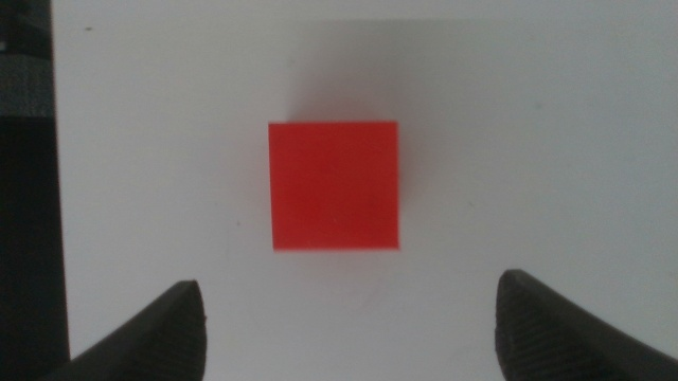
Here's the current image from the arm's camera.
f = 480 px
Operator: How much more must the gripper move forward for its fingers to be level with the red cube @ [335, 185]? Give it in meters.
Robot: roughly 0.065 meters
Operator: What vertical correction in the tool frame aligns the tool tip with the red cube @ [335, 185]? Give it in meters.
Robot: 0.007 meters up
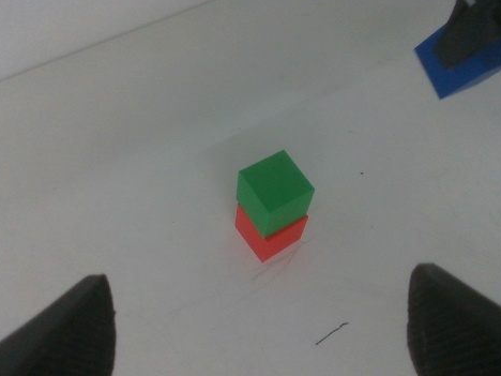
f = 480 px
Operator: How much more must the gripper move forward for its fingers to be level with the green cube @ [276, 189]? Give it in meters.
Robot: roughly 0.286 meters
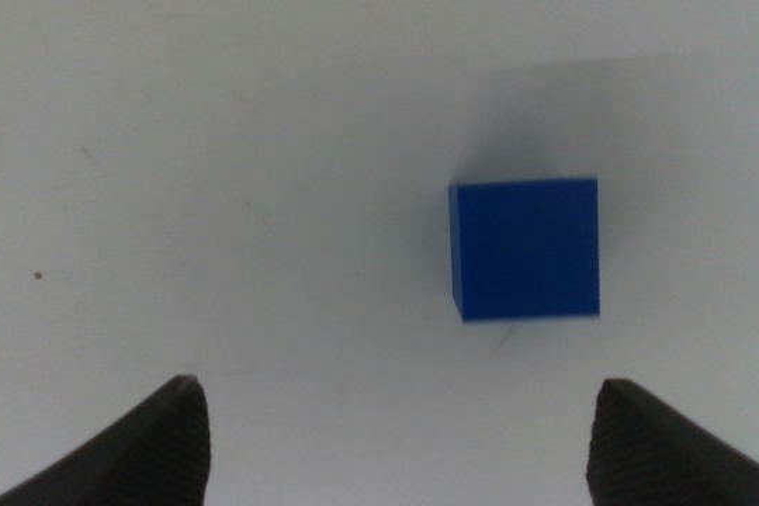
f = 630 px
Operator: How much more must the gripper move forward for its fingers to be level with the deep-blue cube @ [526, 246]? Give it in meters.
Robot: roughly 0.117 meters
